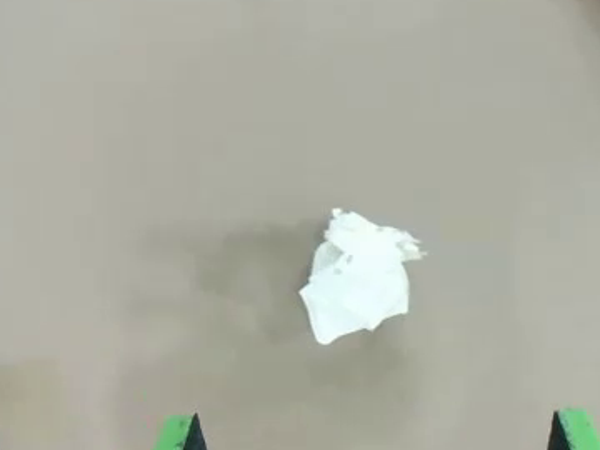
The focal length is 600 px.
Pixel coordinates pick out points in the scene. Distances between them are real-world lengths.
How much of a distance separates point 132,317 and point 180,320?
0.026m

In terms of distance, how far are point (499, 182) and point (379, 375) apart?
0.449 feet

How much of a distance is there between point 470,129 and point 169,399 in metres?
0.235

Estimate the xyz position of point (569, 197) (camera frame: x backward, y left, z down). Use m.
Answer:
(-0.357, -0.170, -0.019)

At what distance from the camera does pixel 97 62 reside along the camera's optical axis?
333 mm

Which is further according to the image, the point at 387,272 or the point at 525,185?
the point at 525,185

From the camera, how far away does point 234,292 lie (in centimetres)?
32.3

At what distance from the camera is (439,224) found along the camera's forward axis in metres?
0.343

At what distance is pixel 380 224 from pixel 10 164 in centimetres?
21.5

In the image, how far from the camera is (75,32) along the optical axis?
13.14 inches

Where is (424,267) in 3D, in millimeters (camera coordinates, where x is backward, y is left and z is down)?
(-338, -70, 24)

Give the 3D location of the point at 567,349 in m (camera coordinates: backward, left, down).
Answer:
(-0.342, -0.164, 0.076)

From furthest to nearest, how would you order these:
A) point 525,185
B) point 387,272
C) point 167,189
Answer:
point 525,185 > point 167,189 > point 387,272

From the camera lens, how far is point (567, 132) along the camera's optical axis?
364 mm

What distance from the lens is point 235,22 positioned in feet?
1.136

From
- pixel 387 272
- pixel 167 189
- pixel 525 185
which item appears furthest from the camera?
pixel 525 185

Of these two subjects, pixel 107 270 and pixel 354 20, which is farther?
pixel 354 20

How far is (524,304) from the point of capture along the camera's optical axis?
13.49 inches

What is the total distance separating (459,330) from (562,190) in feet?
0.374

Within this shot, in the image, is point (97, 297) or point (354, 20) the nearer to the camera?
point (97, 297)

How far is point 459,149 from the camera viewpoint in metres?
0.352

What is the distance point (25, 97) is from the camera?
0.325m

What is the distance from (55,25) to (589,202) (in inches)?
13.83
